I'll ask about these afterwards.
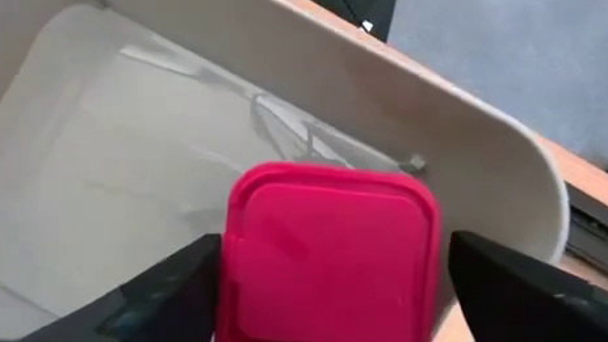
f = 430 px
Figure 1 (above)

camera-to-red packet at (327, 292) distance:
9.1 cm.
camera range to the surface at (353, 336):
9.1 cm.
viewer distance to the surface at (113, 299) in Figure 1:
6.9 cm.
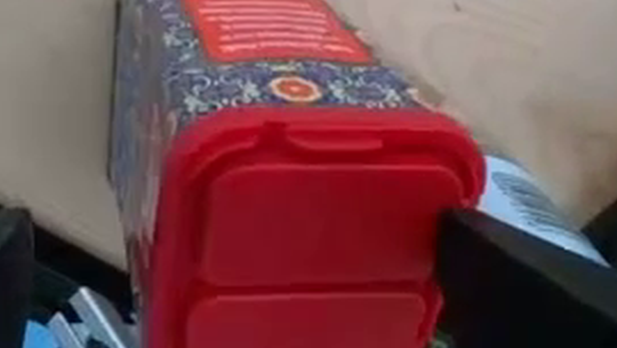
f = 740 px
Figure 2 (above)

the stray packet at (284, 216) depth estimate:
10.6 cm.
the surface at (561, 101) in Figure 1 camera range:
103.4 cm.
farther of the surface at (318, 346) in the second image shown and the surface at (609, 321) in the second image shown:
The surface at (318, 346) in the second image shown.
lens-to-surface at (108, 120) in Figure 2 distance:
19.6 cm.
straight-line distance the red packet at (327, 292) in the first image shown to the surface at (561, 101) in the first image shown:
113.8 cm.
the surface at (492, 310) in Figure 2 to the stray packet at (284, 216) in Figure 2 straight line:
3.0 cm.
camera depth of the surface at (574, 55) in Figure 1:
103.7 cm.
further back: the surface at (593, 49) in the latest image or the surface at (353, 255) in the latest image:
The surface at (593, 49) in the latest image.
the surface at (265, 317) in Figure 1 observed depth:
9.2 cm.
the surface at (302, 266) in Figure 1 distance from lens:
9.2 cm.
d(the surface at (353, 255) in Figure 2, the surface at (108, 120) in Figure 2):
10.6 cm.
